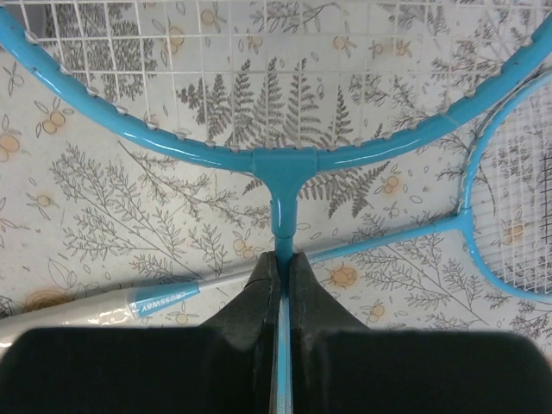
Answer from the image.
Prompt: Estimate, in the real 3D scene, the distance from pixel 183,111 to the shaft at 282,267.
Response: 169 mm

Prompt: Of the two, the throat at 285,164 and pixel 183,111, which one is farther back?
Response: Pixel 183,111

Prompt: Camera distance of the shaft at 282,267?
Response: 124 mm

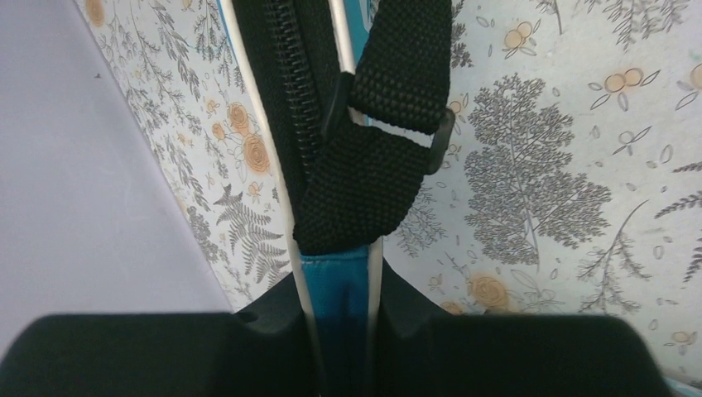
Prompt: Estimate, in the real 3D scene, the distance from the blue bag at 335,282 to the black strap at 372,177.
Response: 27 mm

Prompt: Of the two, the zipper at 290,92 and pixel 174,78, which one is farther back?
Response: Pixel 174,78

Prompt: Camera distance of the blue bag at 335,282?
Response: 86 mm

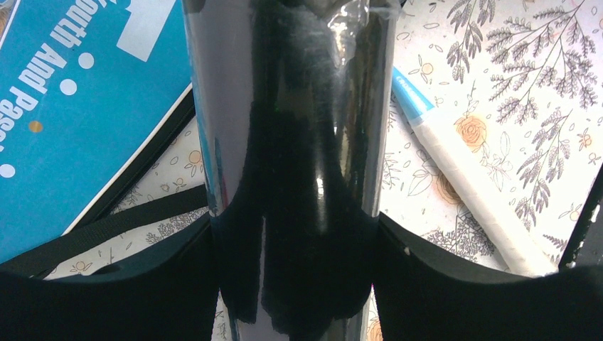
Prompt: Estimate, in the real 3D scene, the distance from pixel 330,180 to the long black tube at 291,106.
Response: 23 mm

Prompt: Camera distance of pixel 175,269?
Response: 82 mm

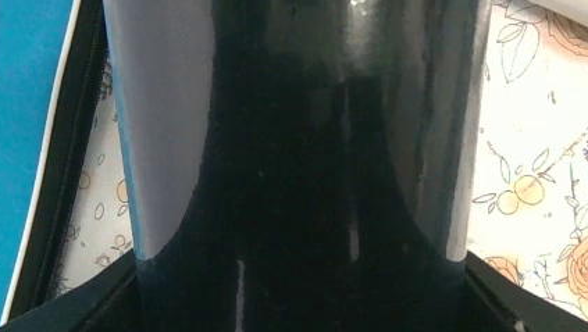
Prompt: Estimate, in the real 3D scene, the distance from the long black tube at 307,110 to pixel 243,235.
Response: 22 mm

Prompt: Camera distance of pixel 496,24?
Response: 247 mm

